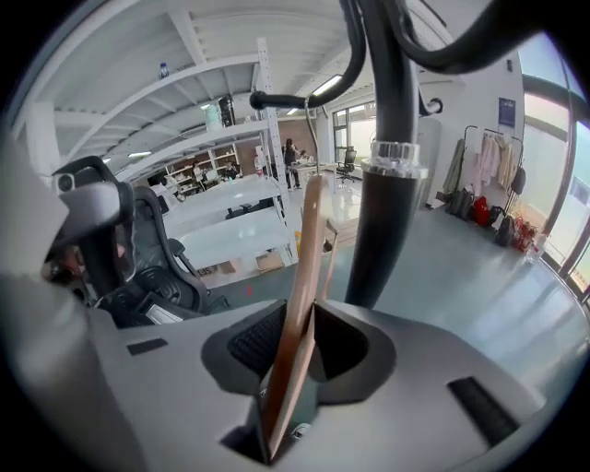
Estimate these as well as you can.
distance from camera to the black coat rack pole at (390,183), in m?
Roughly 0.09 m
distance from camera to the point at (417,240), in m?
Roughly 1.42 m
distance from camera to the point at (196,248), in m?
Roughly 1.21 m
distance from camera to the point at (373,146), in m?
Roughly 0.09 m
distance from camera to the point at (177,152), in m?
Roughly 0.61 m
distance from camera to the point at (188,168), in m?
Roughly 4.75 m
